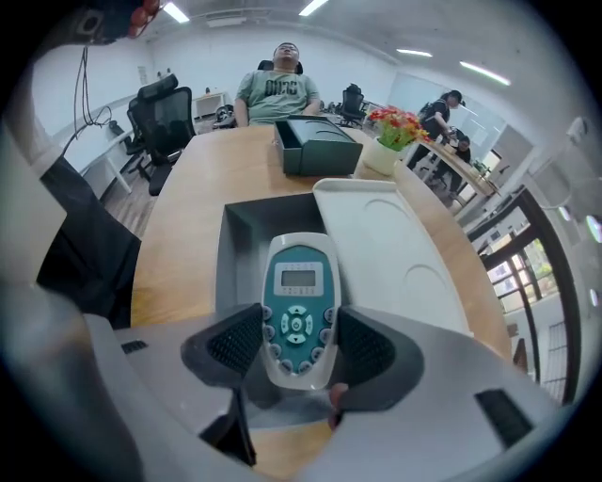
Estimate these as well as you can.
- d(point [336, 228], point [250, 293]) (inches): 5.2
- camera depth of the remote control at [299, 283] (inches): 3.7
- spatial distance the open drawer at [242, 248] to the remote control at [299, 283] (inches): 5.4
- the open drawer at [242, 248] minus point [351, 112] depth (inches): -95.2
